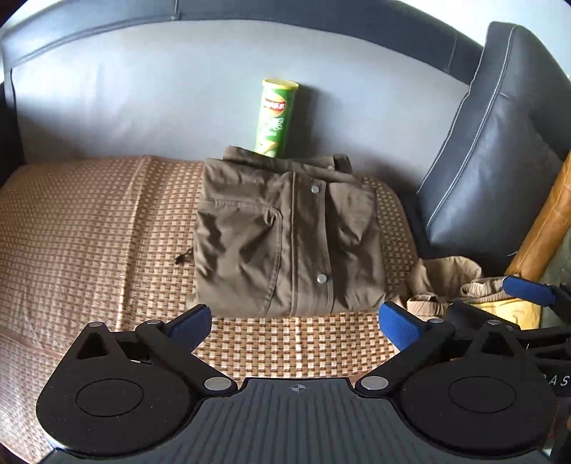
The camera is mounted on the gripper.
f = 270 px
the olive-brown jacket near x=288, y=239 to the dark leather sofa near x=142, y=99 dist: 47.1 cm
the green crisp tube near x=273, y=117 camera distance: 47.8 cm
foreground pick, the dark leather sofa near x=142, y=99 vs the olive-brown jacket near x=288, y=239: the olive-brown jacket
width of the olive-brown jacket near x=288, y=239 in scene: 31.8 cm
